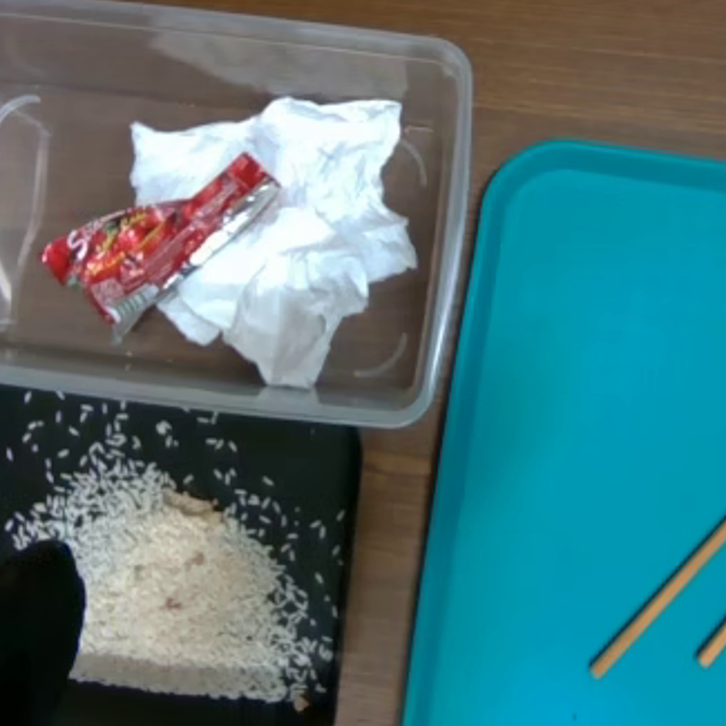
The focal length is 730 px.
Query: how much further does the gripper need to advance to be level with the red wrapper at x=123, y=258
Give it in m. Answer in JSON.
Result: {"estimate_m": 0.309}
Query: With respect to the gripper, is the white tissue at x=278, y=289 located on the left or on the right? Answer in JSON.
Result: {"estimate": "left"}
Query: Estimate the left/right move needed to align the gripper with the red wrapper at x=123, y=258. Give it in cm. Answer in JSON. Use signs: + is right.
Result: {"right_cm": -17.2}
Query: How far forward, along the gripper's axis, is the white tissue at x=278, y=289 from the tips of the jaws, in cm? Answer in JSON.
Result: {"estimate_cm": 30.9}
